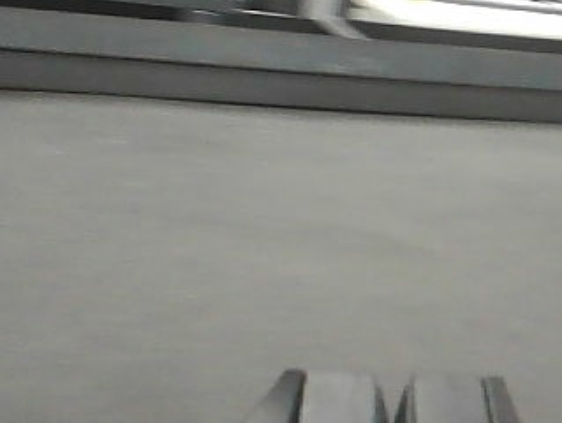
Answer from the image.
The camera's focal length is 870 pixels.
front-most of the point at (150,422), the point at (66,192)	The point at (150,422)
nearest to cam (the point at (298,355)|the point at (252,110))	The point at (298,355)
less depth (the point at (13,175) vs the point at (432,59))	The point at (13,175)
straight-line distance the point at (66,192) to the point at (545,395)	372 mm
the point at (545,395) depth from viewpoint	443 mm
